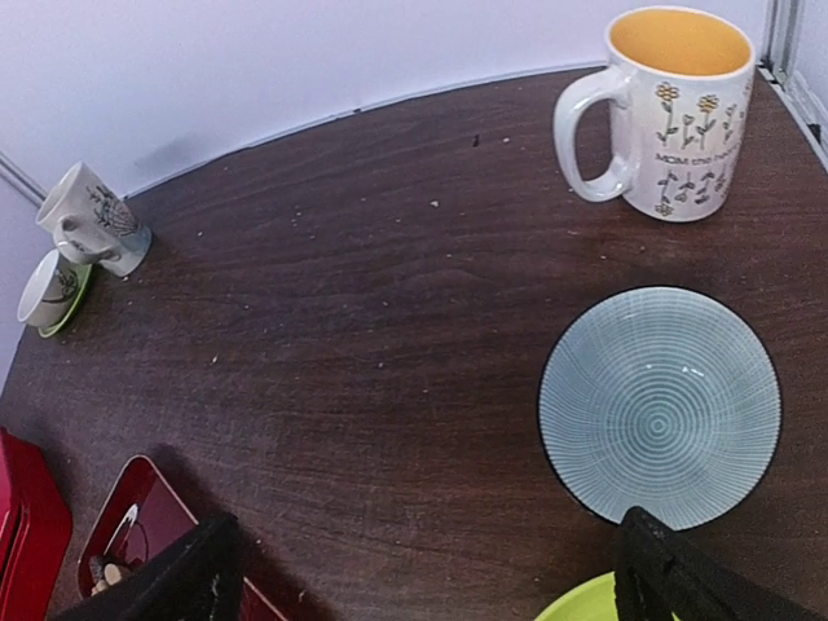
**Lateral shift needed to align the end effector with the yellow-lined mug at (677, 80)? Tell me briefly.**
Just about 4.8 in to the right.

**How far ahead of the fingertips is the yellow-lined mug, measured along the gripper's pointing direction? Tell me briefly.**
The yellow-lined mug: 5.3 in.

**What vertical offset, in the gripper frame, lies between the yellow-lined mug and the gripper's approach axis? Tell me briefly.**
Move 4.7 in up.

